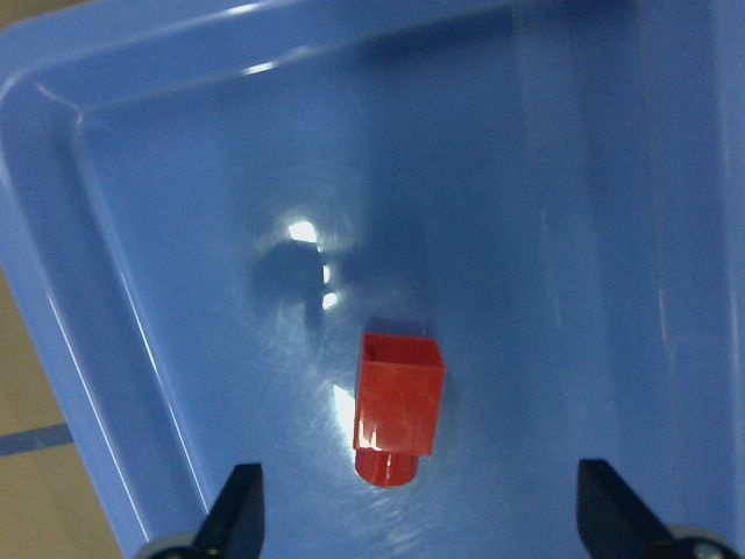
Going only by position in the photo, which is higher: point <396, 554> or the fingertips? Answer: the fingertips
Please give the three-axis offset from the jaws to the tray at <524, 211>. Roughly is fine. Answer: right by 5 centimetres, up by 8 centimetres, forward by 7 centimetres
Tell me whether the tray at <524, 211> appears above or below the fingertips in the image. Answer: above
